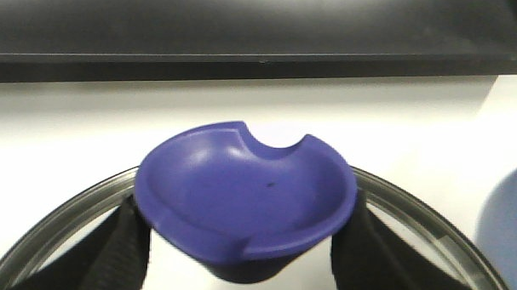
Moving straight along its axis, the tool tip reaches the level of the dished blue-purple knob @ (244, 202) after 0.006 m.
